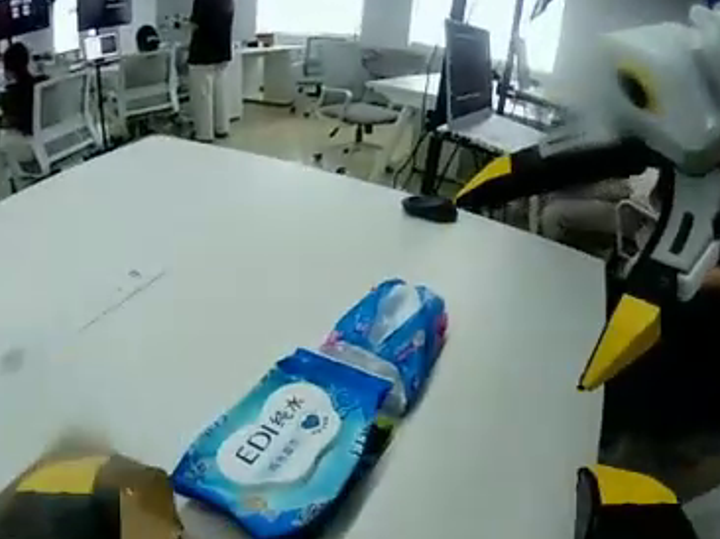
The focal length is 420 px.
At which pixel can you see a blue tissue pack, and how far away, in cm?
(390, 335), 38.3 cm

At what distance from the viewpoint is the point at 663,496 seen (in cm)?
7.4

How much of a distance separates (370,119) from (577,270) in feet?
7.47

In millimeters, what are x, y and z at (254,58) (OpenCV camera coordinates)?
(-1158, -2362, 4089)

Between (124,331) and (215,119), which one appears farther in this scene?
(215,119)

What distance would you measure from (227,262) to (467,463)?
40.3cm

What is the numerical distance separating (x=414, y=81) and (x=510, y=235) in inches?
74.50

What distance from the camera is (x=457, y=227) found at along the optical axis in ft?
2.31

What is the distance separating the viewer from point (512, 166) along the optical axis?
245 millimetres

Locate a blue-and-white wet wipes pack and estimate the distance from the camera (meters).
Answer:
(286, 443), 0.289 meters

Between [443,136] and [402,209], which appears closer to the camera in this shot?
[402,209]

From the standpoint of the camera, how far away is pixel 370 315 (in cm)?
40.2

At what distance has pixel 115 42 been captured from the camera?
2664mm

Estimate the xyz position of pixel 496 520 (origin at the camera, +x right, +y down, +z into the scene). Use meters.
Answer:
(0.114, 0.205, 0.283)

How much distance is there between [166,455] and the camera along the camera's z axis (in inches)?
12.06

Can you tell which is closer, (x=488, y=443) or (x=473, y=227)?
(x=488, y=443)

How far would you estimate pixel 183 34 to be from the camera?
2780 mm

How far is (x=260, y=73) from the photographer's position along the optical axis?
4.29 metres

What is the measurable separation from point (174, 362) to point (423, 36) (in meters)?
4.32
